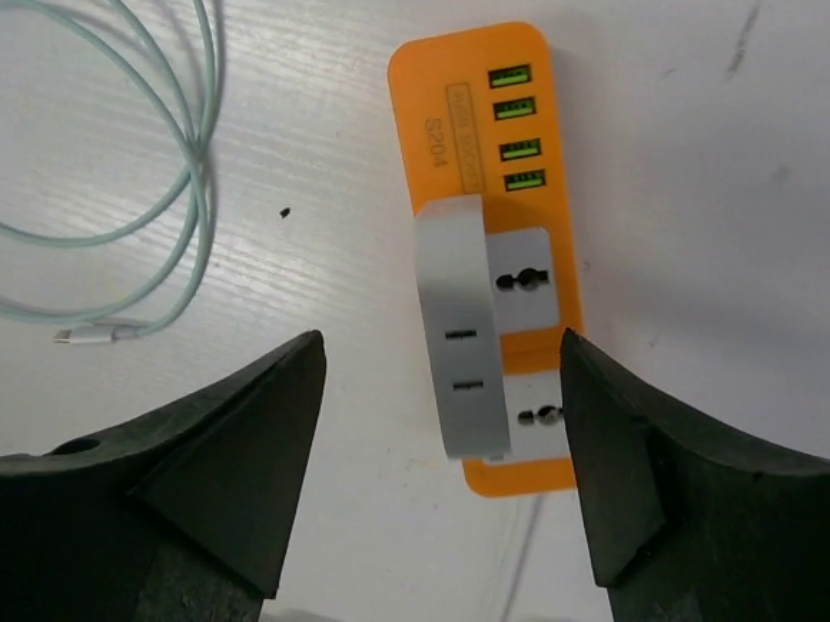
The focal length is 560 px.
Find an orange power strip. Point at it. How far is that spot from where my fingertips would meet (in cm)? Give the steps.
Where the fingertips would meet: pixel (439, 346), depth ~ 14.9 cm
Orange power strip: pixel (484, 123), depth ~ 16.7 cm
Forward = object depth - fingertip depth = 16.7 - 14.9 = 1.8 cm
Right of the fingertips ~ 1.3 cm
Down from the fingertips ~ -6.4 cm
Distance = sqrt(forward**2 + right**2 + down**2) = sqrt(1.8**2 + 1.3**2 + (-6.4)**2) = 6.8 cm
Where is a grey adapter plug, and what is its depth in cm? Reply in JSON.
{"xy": [484, 323], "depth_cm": 12.6}
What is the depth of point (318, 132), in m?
0.201
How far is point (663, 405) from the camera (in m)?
0.094
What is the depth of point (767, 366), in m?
0.216
